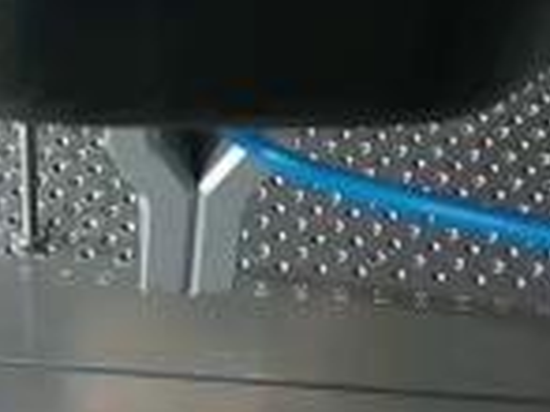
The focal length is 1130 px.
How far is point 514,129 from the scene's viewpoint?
0.686 metres

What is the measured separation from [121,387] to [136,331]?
0.033 meters

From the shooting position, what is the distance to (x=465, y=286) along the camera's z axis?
60.3 cm

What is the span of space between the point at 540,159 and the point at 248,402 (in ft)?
0.790

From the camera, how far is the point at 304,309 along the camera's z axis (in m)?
0.579

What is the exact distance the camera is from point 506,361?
575mm

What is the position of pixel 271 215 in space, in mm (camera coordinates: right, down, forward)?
(-2, 5, 617)

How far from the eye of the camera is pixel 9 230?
0.584m

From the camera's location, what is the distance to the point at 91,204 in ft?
1.983

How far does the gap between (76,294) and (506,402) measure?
0.695ft

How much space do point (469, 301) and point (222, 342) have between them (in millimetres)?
130

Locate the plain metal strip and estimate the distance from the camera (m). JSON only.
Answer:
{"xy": [46, 353], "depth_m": 0.537}

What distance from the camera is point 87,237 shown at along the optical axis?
0.590 m

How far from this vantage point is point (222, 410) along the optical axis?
20.98 inches

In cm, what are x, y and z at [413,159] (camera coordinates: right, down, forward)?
(7.7, -2.6, 66.0)

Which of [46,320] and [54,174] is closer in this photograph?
[46,320]
